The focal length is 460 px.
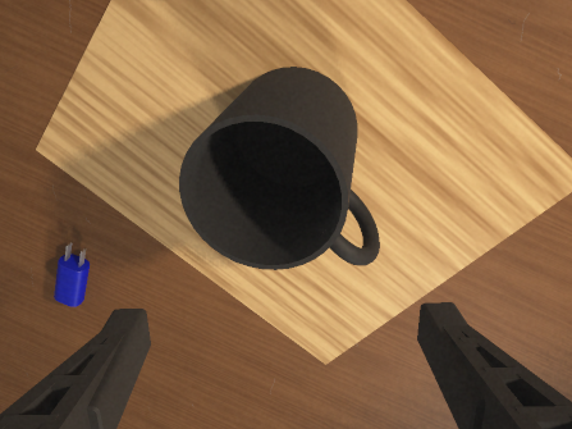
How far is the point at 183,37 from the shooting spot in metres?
0.289

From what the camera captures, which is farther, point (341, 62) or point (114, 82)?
point (114, 82)

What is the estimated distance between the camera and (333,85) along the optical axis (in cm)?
28.0

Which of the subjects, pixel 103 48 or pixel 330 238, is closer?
pixel 330 238

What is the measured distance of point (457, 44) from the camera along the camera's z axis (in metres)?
0.265

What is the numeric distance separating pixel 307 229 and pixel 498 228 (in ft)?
0.461

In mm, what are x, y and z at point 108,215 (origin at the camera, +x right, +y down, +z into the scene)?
(-143, 1, 370)

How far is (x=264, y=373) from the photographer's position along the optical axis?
0.427 metres

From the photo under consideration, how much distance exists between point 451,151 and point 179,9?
0.623 ft

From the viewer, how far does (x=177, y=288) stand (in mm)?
395

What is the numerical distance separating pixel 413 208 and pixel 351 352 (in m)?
0.147

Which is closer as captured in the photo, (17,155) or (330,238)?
(330,238)

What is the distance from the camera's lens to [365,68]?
28.0 centimetres

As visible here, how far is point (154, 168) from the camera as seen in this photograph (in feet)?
1.115

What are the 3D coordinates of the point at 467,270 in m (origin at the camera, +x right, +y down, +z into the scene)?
(0.130, 0.040, 0.336)

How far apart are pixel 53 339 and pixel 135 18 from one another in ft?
1.090

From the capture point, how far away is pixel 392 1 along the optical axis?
0.260 metres
